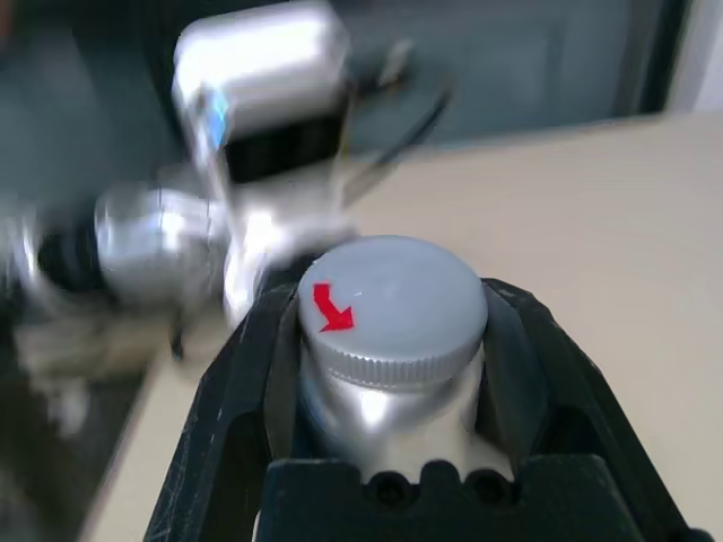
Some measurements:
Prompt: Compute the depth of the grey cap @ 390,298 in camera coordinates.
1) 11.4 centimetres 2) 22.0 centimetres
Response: 1

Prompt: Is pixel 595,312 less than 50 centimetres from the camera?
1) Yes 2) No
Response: 1

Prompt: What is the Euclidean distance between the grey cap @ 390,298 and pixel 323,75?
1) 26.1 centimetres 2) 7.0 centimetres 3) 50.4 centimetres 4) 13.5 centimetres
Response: 2

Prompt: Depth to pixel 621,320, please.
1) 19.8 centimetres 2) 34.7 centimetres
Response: 2

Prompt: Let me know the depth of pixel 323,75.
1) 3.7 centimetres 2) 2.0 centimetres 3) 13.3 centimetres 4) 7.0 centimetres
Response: 3

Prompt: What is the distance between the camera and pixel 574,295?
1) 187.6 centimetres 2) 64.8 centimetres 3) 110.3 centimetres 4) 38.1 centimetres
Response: 4

